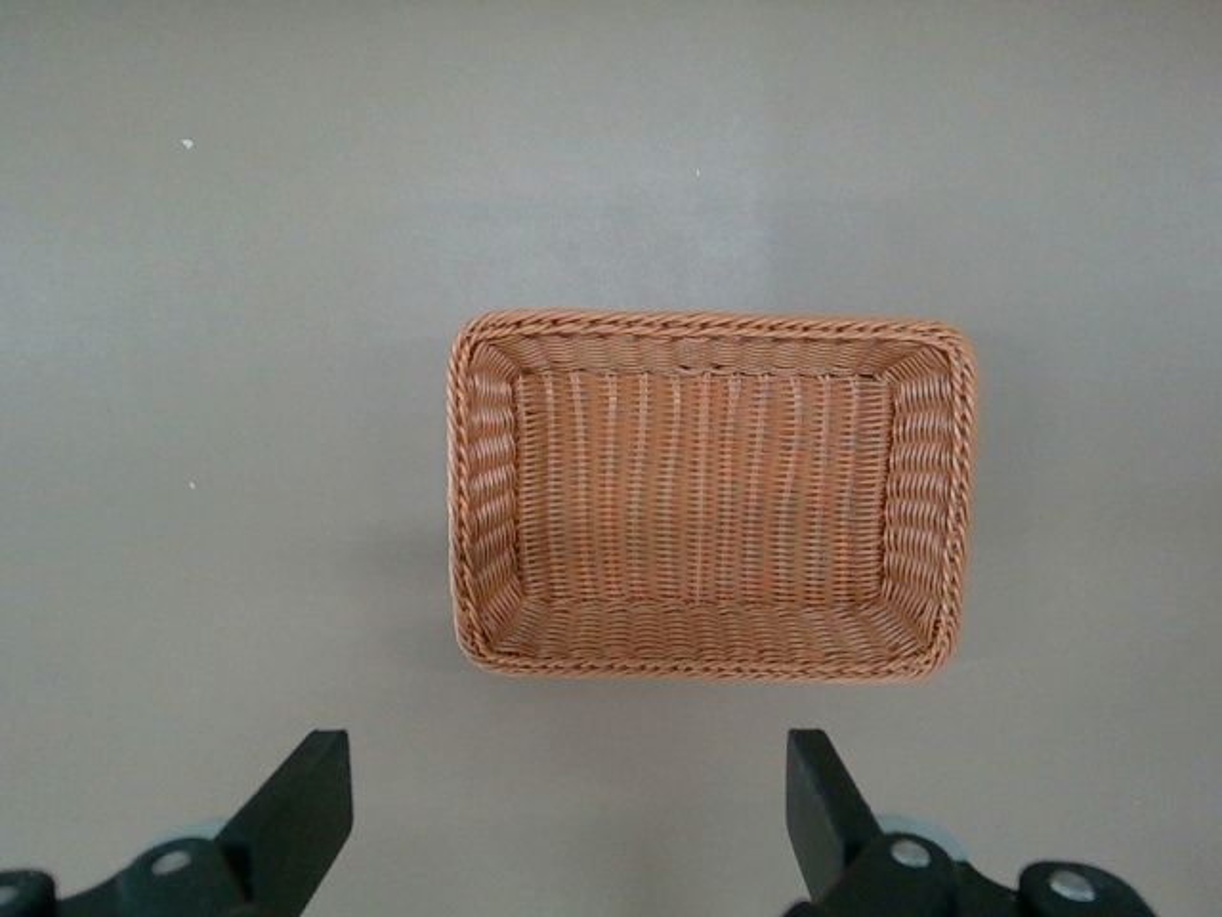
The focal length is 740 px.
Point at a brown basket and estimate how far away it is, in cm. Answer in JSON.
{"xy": [711, 495], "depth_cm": 54.3}
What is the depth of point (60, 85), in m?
0.510
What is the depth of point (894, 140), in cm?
51.3
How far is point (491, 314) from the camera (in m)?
0.465
